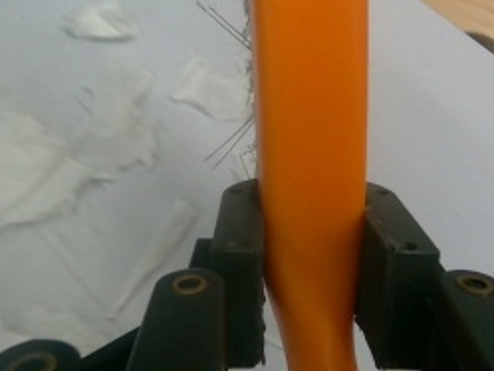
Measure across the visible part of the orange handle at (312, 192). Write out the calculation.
Actual size ~ 2.1 cm
Opposite edges: (261, 192), (365, 192)
Apparent size = 365 - 261 = 104 px
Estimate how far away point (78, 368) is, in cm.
5.8
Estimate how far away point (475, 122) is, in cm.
27.6
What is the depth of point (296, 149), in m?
0.084
